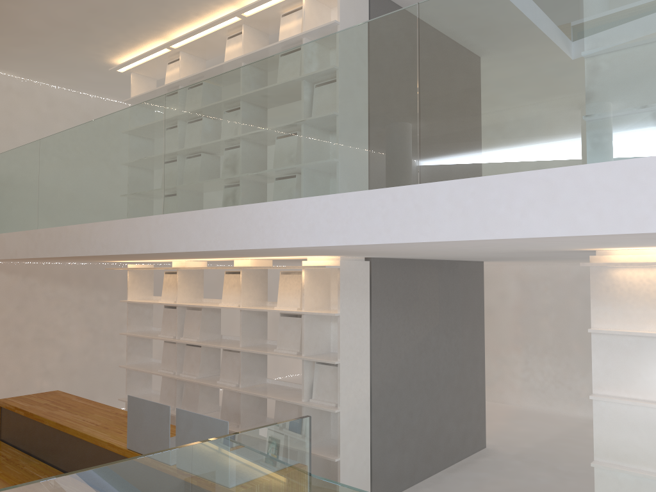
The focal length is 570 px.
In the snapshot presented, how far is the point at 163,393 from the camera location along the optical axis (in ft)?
17.8

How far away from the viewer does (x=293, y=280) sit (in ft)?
14.3

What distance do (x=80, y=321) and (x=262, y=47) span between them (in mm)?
4152

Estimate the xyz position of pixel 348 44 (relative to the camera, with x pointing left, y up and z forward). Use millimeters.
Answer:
(-94, 906, 2555)

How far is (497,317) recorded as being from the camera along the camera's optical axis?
24.7 ft

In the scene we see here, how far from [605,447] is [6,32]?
570cm

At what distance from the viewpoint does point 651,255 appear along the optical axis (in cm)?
271

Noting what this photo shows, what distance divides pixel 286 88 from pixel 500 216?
1360mm

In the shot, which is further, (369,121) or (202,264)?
(202,264)

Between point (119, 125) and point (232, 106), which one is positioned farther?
point (119, 125)

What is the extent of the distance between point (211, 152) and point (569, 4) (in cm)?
196

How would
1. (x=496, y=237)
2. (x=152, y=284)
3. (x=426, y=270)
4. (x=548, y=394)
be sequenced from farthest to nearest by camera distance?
1. (x=548, y=394)
2. (x=152, y=284)
3. (x=426, y=270)
4. (x=496, y=237)

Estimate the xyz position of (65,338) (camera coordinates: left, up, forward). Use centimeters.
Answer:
(306, -108, 663)

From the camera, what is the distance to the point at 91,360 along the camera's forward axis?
6.86 metres

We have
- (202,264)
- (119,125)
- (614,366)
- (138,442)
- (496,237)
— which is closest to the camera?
(496,237)

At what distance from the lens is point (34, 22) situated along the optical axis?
195 inches

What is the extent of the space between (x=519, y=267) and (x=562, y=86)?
5.75 meters

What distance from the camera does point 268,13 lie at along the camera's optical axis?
460 centimetres

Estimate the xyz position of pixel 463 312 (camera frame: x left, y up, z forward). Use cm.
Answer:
(-126, -62, 530)

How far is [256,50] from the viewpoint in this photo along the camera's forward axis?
454 centimetres

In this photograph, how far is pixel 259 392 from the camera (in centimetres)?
446

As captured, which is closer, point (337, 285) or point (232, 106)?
point (232, 106)

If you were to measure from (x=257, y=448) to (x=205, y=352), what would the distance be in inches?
110
